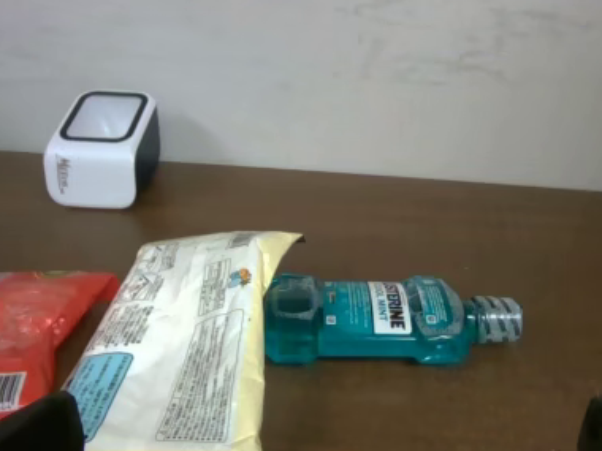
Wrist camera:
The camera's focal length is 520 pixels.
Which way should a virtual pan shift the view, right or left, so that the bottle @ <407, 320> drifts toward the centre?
right
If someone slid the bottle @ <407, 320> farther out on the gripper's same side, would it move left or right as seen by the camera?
right
